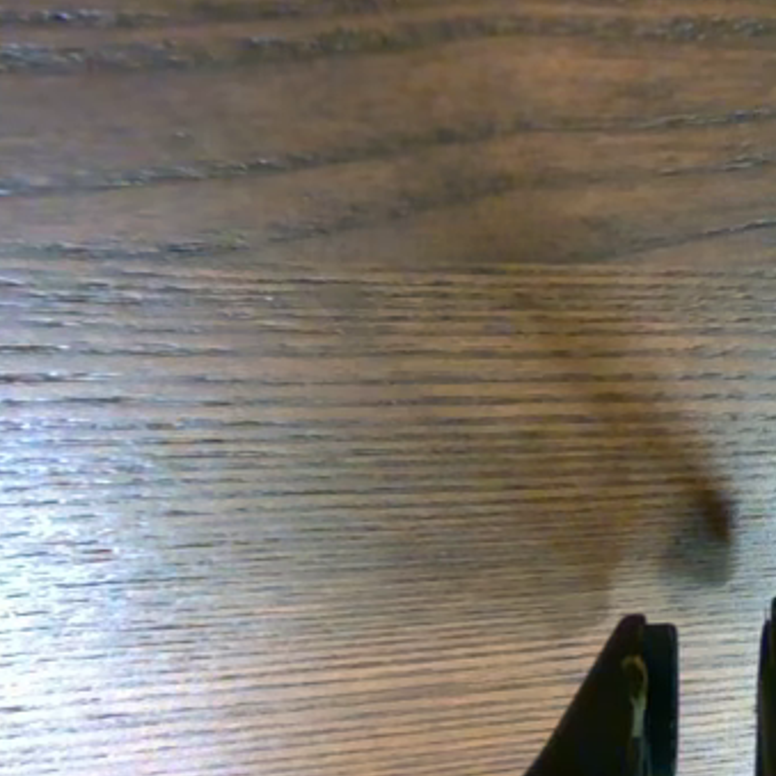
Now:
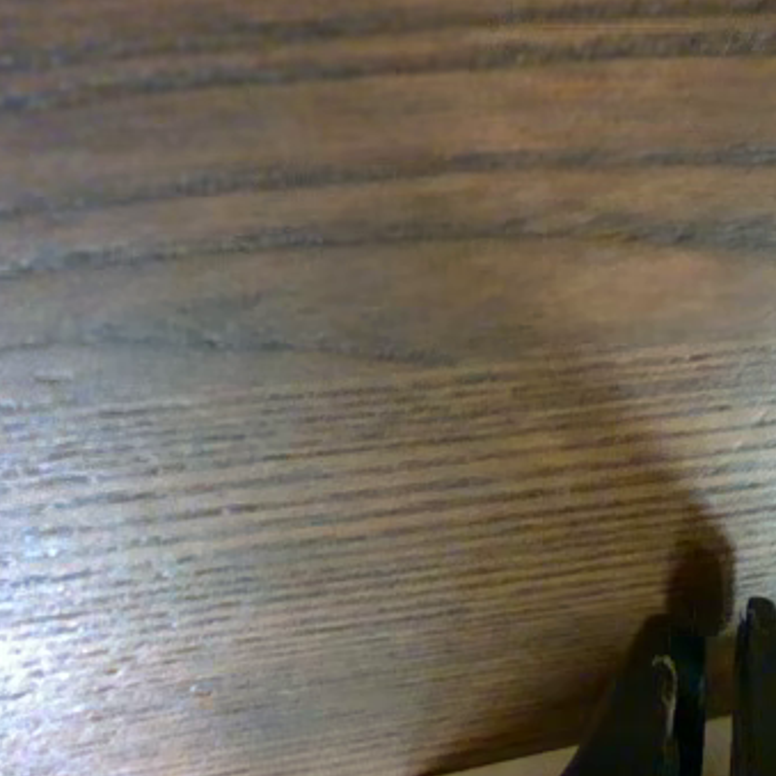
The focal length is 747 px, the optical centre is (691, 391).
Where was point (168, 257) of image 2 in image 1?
out of view
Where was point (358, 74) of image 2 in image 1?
out of view
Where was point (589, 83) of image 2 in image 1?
out of view
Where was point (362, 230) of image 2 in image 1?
out of view
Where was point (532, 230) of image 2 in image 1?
out of view
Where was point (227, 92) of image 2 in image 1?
out of view
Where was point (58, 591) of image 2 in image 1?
out of view
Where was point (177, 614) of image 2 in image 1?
out of view
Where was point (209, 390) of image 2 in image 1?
out of view
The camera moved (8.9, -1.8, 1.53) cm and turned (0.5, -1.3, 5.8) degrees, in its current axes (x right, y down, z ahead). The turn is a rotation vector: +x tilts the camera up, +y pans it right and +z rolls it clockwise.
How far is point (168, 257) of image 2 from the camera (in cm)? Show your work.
Match in image 1: out of view, so can't triangulate
Depth by eye ≈ 6.9 cm
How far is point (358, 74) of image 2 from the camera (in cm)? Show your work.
Match in image 1: out of view, so can't triangulate
Depth by eye ≈ 6.6 cm
